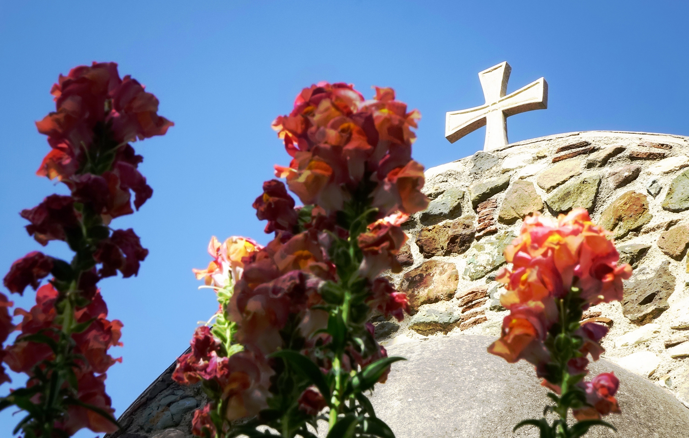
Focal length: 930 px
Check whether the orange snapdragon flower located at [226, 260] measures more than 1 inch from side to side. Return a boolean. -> True
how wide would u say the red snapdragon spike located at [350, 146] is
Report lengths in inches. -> 3.3 inches
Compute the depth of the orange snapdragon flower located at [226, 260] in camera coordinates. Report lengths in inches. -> 22.7 inches
